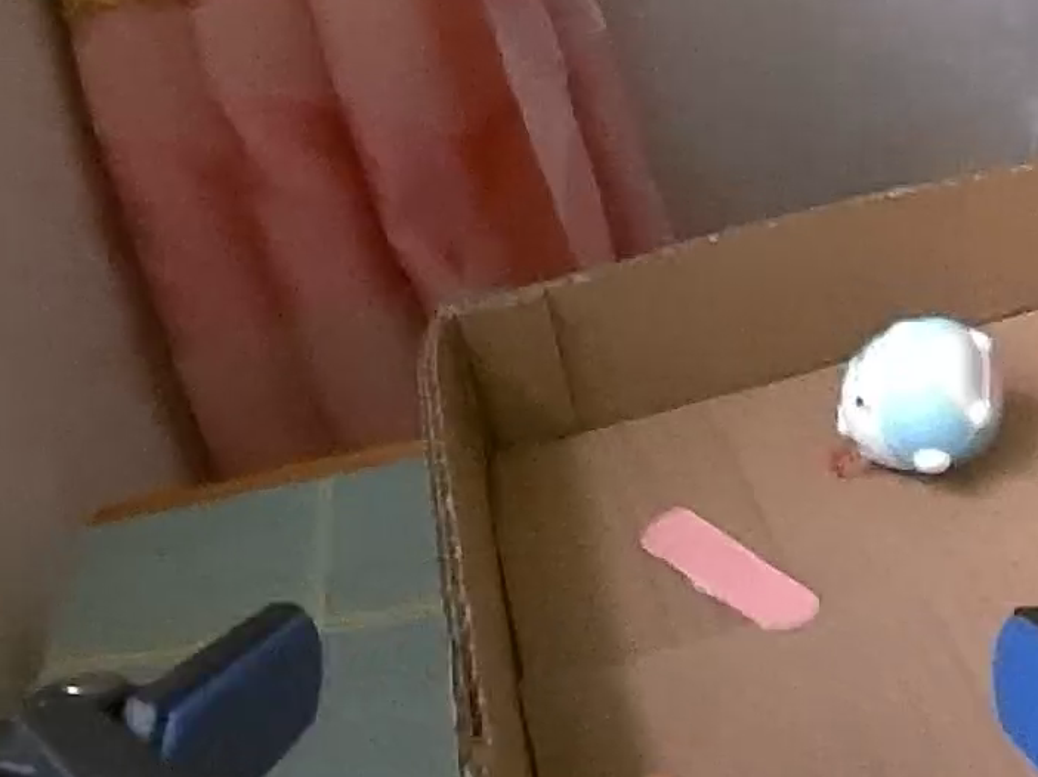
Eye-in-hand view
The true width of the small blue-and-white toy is 4.9 centimetres.
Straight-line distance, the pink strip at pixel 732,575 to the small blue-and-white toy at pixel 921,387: 7.8 centimetres.
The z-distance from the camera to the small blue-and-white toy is 31.8 centimetres.
